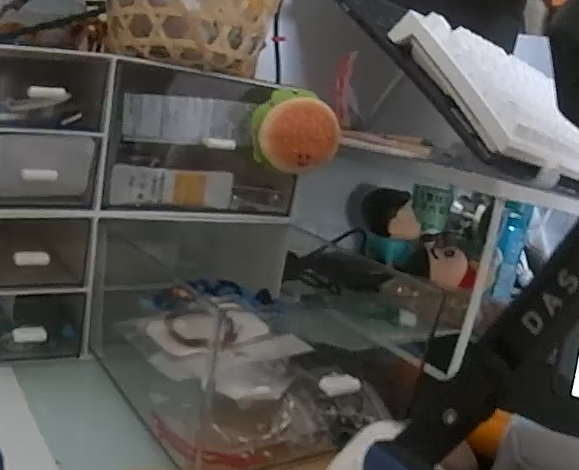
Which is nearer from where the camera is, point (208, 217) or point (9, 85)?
point (9, 85)

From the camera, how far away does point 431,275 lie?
57.7 cm

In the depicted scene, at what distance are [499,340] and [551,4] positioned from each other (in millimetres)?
788

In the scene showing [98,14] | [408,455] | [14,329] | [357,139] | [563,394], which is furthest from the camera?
[357,139]

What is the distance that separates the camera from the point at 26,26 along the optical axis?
0.986ft

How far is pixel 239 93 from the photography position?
1.158 ft

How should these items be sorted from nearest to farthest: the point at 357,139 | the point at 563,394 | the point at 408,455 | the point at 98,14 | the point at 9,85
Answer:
the point at 408,455
the point at 9,85
the point at 98,14
the point at 563,394
the point at 357,139

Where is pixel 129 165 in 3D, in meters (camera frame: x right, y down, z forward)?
(-0.092, -0.042, 0.321)

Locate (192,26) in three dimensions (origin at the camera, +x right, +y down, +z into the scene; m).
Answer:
(-0.050, -0.119, 0.300)

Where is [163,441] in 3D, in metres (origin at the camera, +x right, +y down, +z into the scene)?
(-0.058, 0.098, 0.251)

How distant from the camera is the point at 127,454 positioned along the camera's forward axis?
0.243 meters

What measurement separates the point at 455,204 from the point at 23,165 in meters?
0.557

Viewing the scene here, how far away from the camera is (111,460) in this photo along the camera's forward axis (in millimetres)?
235

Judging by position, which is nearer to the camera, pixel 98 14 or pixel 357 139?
pixel 98 14

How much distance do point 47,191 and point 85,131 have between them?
0.040m

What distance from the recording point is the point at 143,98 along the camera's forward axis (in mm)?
318

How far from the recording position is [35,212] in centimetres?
28.6

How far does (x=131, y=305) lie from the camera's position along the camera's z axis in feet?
1.125

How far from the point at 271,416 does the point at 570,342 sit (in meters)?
0.265

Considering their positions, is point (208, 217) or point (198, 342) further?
point (208, 217)

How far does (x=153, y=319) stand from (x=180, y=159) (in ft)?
0.325

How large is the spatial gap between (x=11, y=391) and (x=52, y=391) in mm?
24

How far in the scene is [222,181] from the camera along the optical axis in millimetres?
362
